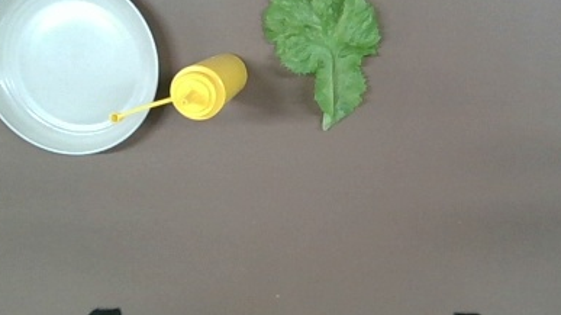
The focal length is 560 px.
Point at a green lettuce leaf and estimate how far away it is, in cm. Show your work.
Pixel: (318, 21)
Edge pixels: (288, 68), (375, 12)
Apparent size = sqrt((375 - 288)**2 + (68 - 12)**2) = 103 px
Actual size ~ 10.9 cm
Distance from the camera = focal length * actual size / apparent size = 560 * 10.9 / 103 = 59.3 cm
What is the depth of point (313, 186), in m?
0.647
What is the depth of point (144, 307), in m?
0.682
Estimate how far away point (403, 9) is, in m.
0.606
